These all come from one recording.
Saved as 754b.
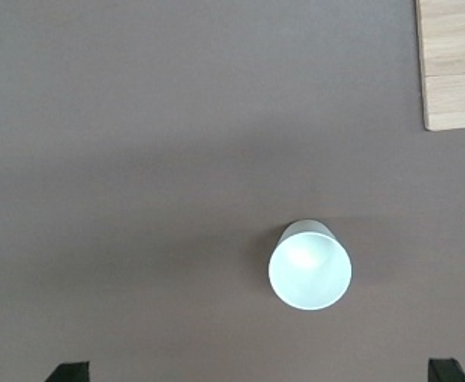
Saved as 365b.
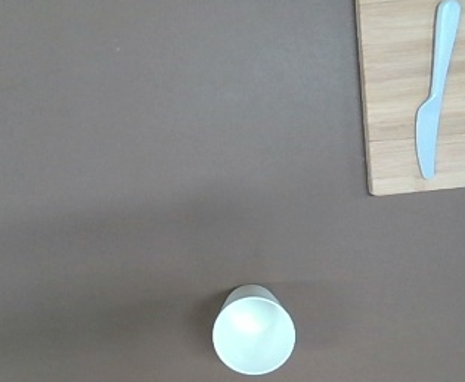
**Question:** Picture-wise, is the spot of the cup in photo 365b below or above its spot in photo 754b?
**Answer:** below

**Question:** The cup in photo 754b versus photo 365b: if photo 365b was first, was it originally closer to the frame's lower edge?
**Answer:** yes

